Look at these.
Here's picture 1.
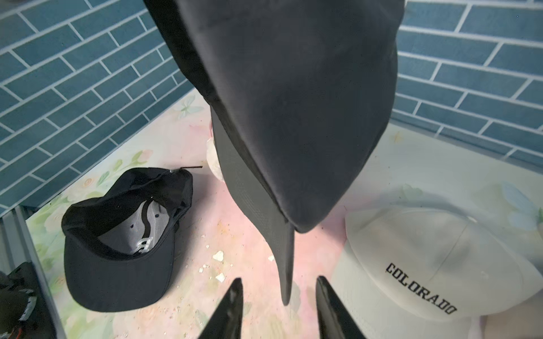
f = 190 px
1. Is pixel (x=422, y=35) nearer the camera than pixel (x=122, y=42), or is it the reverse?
Pixel (x=422, y=35).
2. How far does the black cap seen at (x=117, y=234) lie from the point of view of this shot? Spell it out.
Sixteen inches.
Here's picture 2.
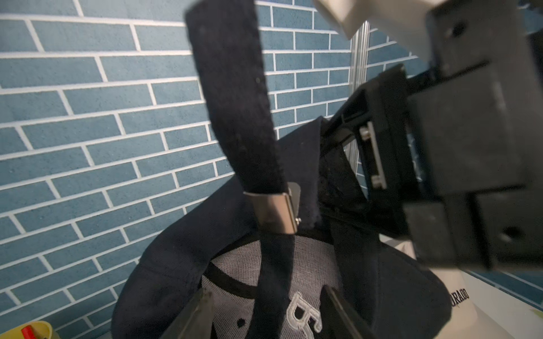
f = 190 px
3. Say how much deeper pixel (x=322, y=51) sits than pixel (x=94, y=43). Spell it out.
Nine inches.
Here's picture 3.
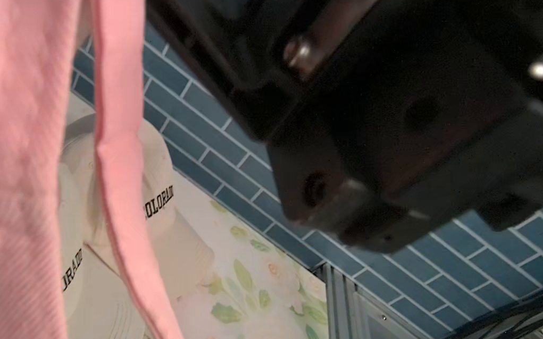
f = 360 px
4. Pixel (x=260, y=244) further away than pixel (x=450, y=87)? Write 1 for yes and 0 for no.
1
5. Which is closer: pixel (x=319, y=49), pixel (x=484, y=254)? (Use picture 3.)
Pixel (x=319, y=49).
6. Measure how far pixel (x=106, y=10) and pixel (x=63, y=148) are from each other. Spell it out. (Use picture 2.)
Nine inches.
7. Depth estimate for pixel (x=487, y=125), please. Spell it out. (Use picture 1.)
Fifteen inches.
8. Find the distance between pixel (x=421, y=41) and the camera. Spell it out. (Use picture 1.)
Fourteen inches.
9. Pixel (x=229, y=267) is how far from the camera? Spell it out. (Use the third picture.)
Twenty-two inches.
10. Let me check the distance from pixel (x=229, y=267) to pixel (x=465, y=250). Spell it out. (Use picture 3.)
Seventeen inches.
